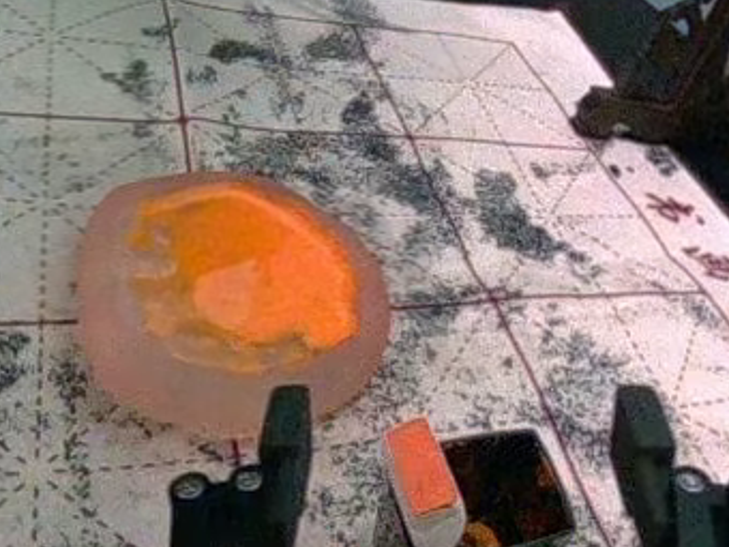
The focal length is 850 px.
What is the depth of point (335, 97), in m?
0.384
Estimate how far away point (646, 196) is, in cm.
39.5
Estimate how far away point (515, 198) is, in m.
0.363
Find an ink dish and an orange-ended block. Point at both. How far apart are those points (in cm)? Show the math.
Ink dish: at (127, 355), depth ≈ 22.5 cm
Orange-ended block: at (429, 490), depth ≈ 15.2 cm
Difference across the image ≈ 8.1 cm
Depth difference = 22.5 − 15.2 = 7.3 cm
Straight-line distance = √(difference across the image² + depth difference²) = √(8.1² + 7.3²) = 10.9 cm
